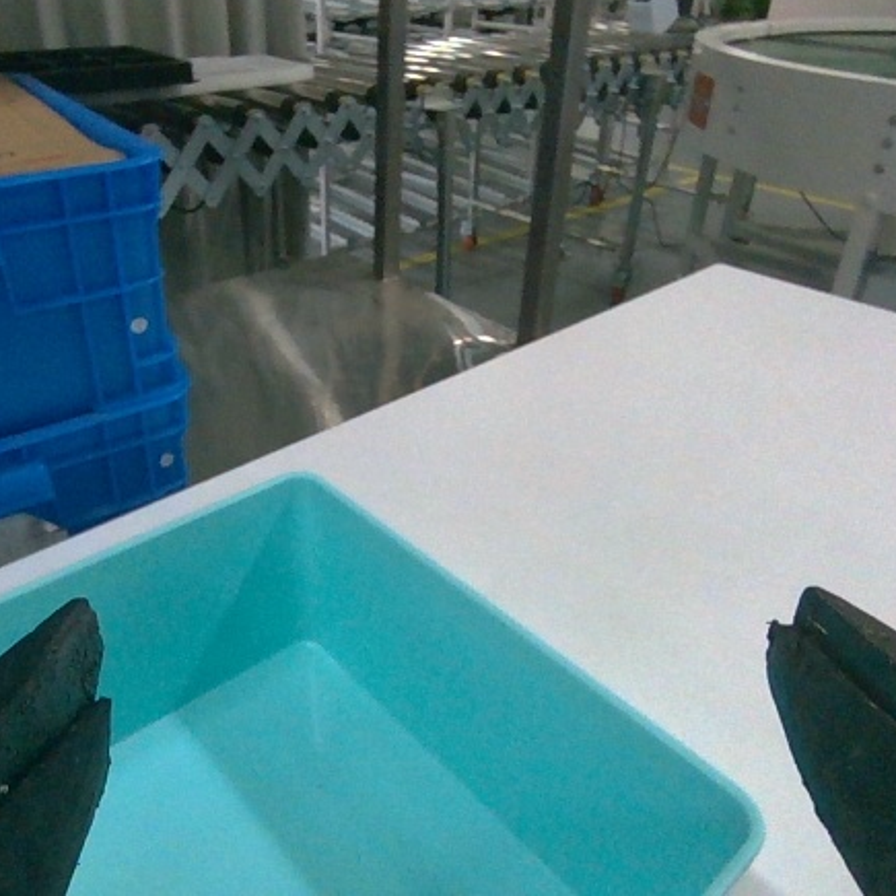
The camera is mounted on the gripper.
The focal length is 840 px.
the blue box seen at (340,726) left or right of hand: left
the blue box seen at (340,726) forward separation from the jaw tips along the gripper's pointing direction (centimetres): 18
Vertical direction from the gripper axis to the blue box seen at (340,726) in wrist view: down
